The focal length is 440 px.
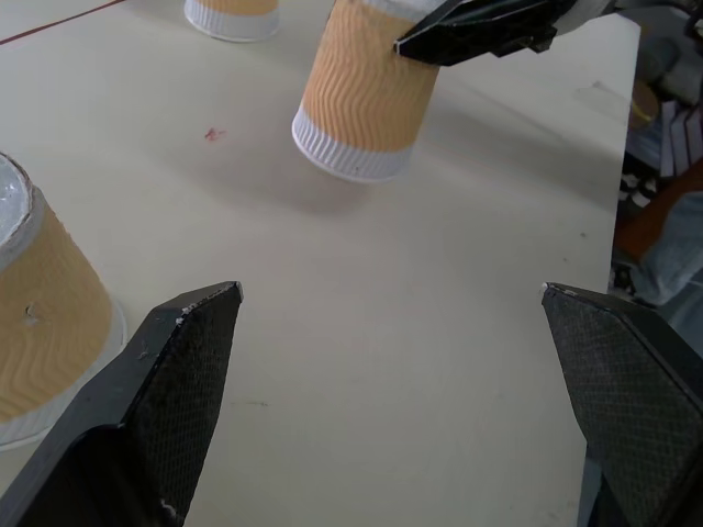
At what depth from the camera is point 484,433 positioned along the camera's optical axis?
0.20m

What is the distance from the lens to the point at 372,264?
237 millimetres

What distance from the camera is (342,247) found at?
0.24 metres

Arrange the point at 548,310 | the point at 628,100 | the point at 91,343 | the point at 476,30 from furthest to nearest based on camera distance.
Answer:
the point at 628,100 → the point at 476,30 → the point at 91,343 → the point at 548,310

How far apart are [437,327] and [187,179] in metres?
0.16

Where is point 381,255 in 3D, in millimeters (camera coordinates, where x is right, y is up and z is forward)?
(16, 5, 242)

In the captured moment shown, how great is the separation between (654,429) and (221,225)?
20.2cm

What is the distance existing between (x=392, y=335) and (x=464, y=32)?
14.3 cm

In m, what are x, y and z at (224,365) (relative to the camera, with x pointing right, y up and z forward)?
(-0.026, -0.021, 0.090)

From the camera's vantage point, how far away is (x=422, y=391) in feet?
0.67

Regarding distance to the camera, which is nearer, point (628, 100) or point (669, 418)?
point (669, 418)

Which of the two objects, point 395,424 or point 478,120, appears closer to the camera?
point 395,424

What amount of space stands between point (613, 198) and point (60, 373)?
37.4 centimetres

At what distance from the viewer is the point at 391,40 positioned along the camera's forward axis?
194 mm

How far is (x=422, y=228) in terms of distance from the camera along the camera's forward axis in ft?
0.86

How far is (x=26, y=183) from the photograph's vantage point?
111mm

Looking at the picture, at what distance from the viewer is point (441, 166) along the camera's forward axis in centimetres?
30.0

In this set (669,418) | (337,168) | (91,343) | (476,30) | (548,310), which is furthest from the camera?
(337,168)

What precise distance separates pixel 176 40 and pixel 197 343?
0.30 metres

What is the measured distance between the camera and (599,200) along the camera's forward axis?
1.100 feet

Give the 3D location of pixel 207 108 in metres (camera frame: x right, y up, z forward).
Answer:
(-0.091, 0.098, 0.270)

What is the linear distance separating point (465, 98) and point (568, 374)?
1.057 feet

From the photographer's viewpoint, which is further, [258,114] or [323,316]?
[258,114]
